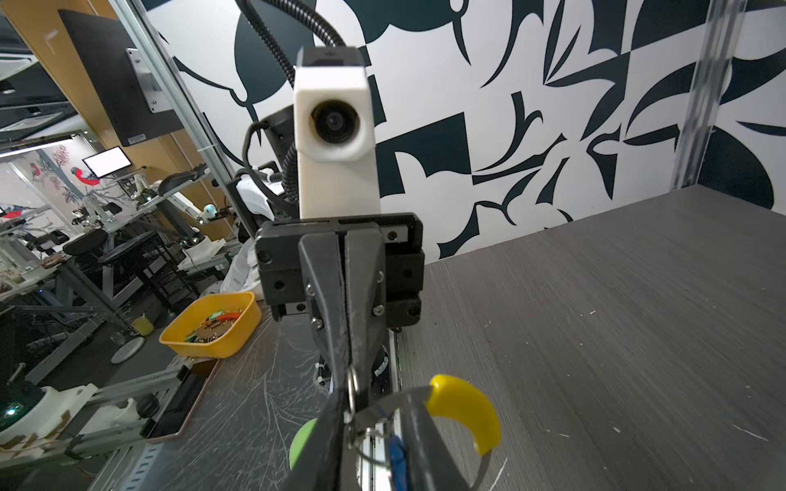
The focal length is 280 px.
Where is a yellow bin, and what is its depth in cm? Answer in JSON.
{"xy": [227, 345], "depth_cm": 63.4}
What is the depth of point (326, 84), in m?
0.112
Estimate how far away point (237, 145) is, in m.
0.621
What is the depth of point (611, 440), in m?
0.323
